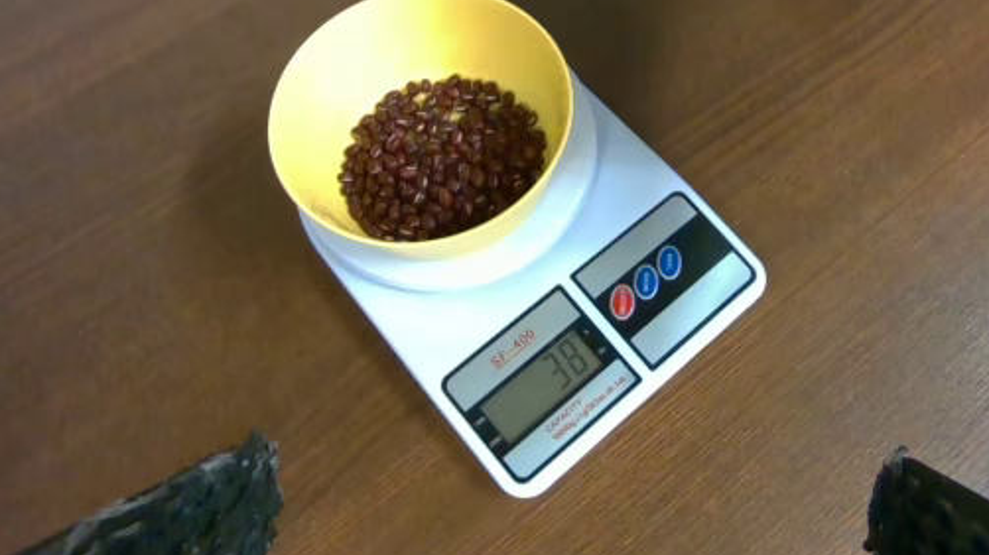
Per the wrist feed, pointing the jaws at the pale yellow bowl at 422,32 needs a move up.
The camera's distance to the white scale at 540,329 comes out to 11.1 inches.
The TCP must translate sideways to align with the white scale, by 0.7 inches to the left.
With respect to the gripper tips, the lateral displacement of the grey display at 515,408 is 1.1 inches to the left.
Counting only the direction the gripper points, the grey display at 515,408 is ahead of the jaw tips by 5.7 inches.
